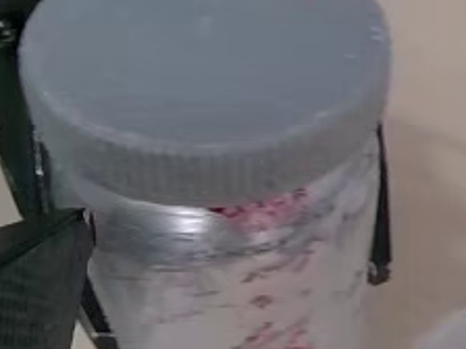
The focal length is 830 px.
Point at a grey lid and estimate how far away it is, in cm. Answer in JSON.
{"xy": [190, 79], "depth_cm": 10.0}
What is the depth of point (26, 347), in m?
0.079
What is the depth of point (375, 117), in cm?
10.2
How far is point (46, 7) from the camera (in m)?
0.109
